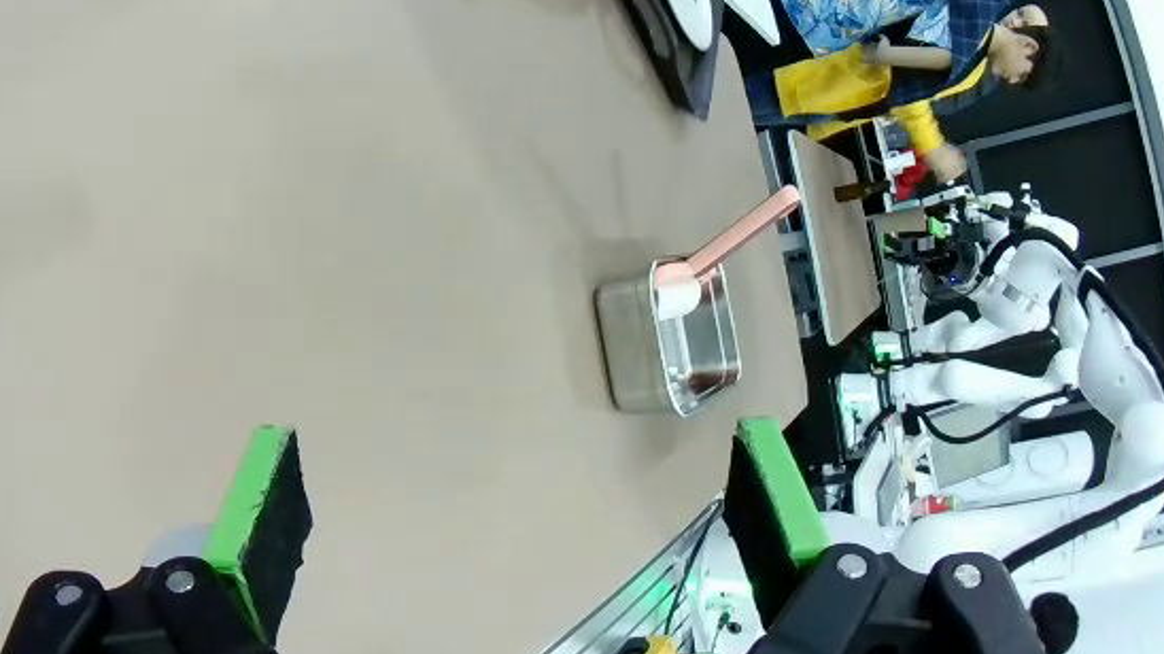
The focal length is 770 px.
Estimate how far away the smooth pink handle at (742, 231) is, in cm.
63.0
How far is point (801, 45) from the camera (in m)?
1.953
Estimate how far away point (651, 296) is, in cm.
57.3
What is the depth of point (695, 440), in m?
0.718
